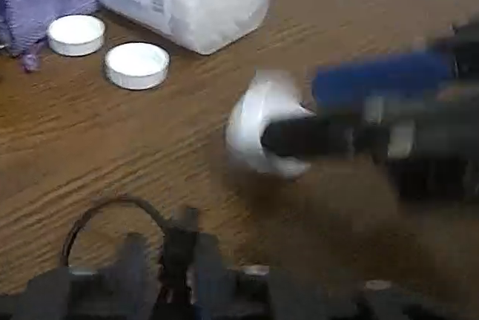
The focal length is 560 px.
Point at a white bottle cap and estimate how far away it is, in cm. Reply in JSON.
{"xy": [135, 64], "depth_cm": 27.3}
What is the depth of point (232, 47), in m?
0.309
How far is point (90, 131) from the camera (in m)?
0.246
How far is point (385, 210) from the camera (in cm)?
21.7
